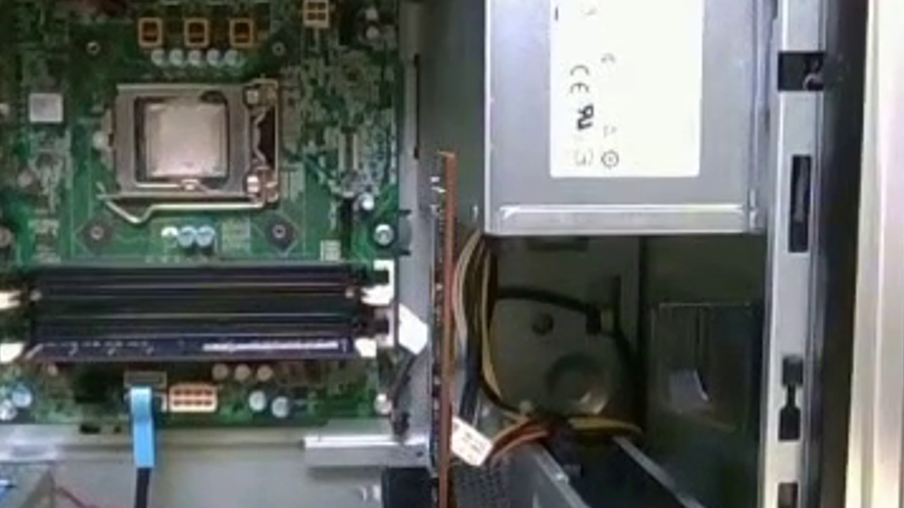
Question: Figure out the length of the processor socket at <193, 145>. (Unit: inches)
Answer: ~2.6 in

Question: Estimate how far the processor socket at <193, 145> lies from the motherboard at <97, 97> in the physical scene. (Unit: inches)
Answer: ~1.7 in

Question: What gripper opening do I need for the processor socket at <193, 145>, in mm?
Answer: ~47 mm

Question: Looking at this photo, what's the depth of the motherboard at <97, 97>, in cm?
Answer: ~40.8 cm

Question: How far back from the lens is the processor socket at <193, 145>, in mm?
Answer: ~407 mm

